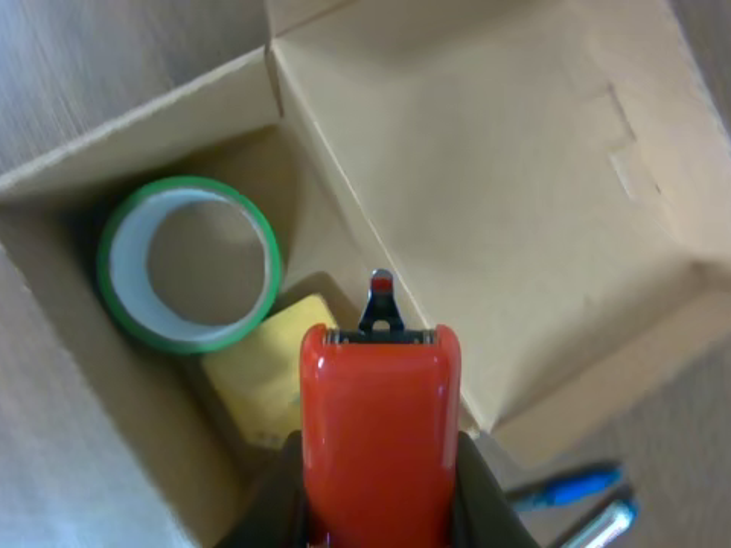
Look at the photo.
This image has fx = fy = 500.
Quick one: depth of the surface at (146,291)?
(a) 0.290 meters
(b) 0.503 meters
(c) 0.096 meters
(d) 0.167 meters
a
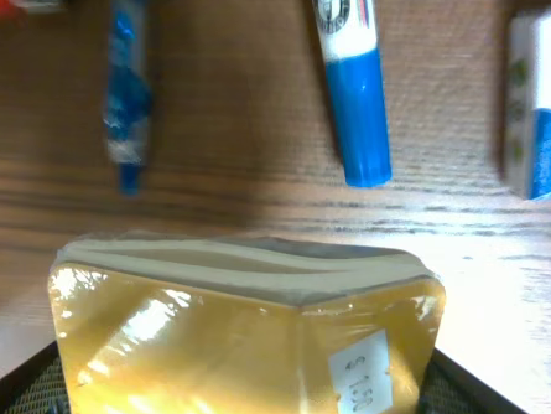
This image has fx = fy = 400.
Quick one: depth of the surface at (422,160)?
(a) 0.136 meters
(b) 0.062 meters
a
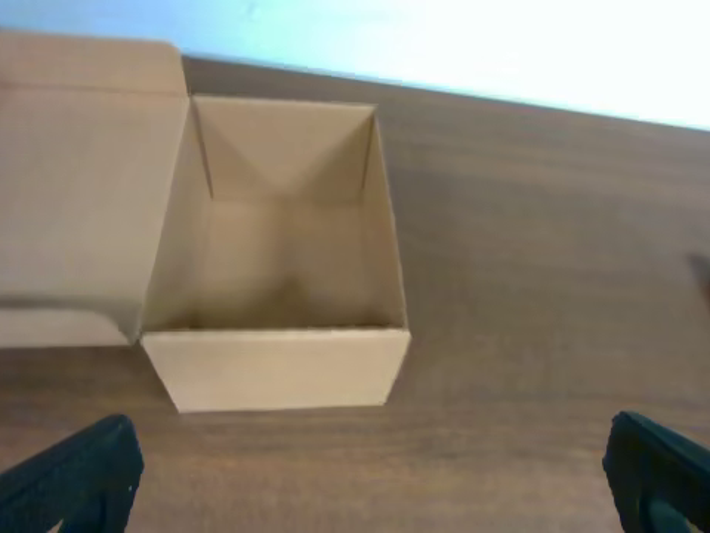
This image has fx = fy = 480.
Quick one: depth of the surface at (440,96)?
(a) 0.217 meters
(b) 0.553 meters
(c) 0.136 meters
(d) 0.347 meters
b
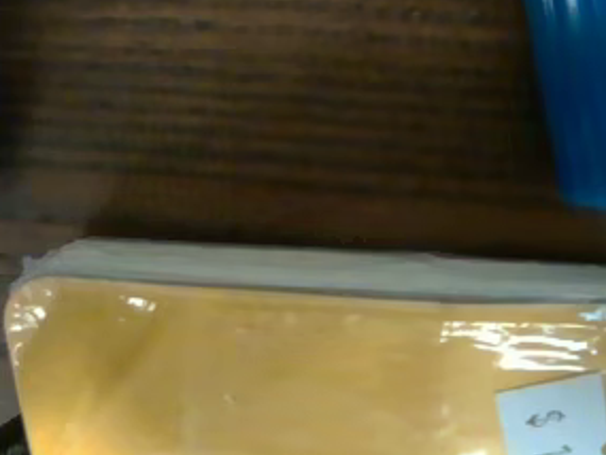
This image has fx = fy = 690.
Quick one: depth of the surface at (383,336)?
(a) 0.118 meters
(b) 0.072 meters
b
